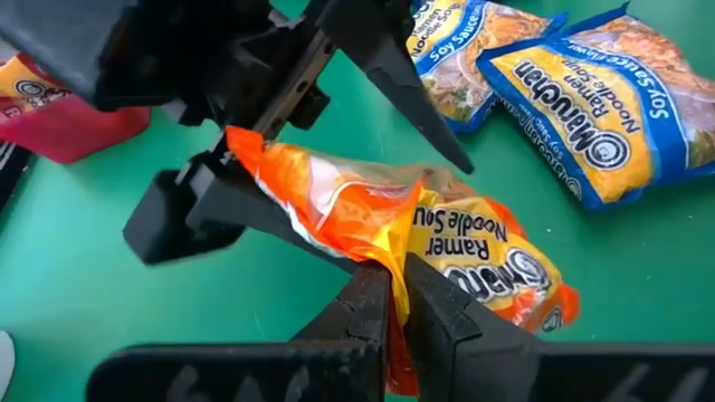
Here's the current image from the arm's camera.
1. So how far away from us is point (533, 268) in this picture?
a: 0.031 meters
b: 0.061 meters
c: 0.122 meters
c
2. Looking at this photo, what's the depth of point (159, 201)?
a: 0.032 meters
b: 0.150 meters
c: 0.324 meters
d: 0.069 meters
b
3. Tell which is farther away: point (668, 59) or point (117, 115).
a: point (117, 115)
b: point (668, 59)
a
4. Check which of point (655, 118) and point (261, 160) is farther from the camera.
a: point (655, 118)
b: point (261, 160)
a
